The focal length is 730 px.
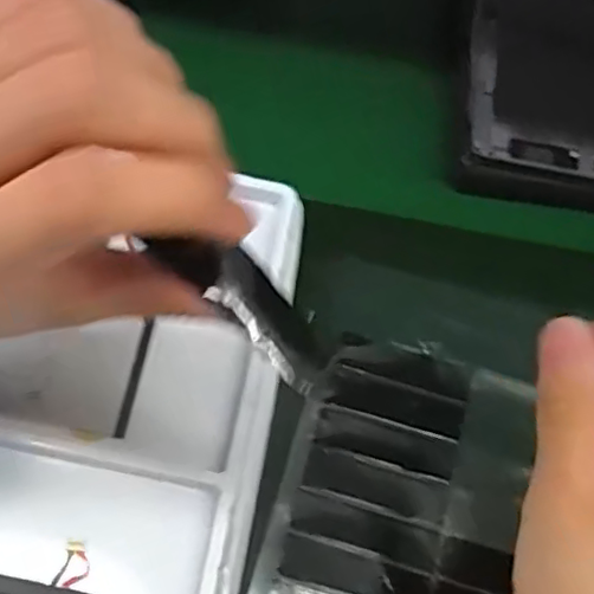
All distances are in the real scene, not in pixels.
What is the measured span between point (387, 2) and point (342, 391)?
0.337 metres

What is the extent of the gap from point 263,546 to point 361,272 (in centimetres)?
15.8

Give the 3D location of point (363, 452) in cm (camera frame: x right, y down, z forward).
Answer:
(3.3, 7.8, 36.0)

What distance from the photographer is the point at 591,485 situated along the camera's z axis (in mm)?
226

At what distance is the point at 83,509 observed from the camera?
0.983 feet

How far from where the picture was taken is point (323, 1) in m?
0.574

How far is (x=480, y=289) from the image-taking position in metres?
0.415

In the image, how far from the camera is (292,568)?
0.329m

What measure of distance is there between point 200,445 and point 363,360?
0.354 ft

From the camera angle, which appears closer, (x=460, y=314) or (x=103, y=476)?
(x=103, y=476)

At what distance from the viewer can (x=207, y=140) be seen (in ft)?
0.564

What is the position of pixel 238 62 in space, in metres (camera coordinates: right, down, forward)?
(-0.036, -0.138, 0.449)

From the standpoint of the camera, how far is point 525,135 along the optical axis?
44.8 cm

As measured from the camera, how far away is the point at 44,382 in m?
0.324

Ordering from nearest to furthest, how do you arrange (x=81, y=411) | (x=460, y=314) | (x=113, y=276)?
(x=113, y=276) < (x=81, y=411) < (x=460, y=314)

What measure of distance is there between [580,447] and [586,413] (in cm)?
1.1

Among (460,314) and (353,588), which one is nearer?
(353,588)

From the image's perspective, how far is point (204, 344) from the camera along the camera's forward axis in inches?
13.22

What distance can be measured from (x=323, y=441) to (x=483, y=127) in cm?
21.3

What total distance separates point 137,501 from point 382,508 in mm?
120

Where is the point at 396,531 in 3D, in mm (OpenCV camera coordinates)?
(48, 112, 343)

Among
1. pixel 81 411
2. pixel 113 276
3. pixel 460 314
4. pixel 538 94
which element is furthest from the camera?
pixel 538 94

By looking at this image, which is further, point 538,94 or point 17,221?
point 538,94
